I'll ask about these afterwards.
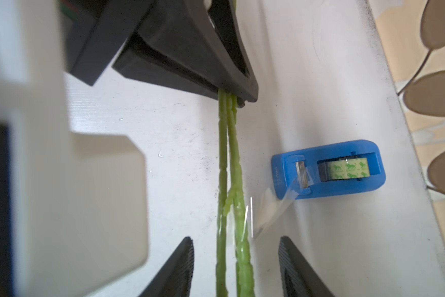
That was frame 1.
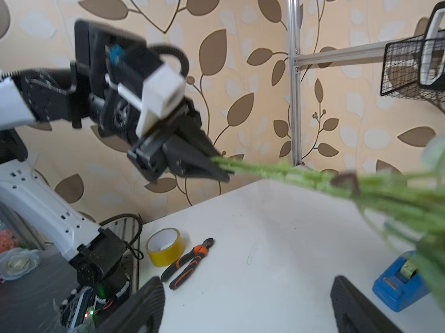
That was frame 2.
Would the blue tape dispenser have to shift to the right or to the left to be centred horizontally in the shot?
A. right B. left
B.
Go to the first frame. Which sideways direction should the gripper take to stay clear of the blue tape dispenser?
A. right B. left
B.
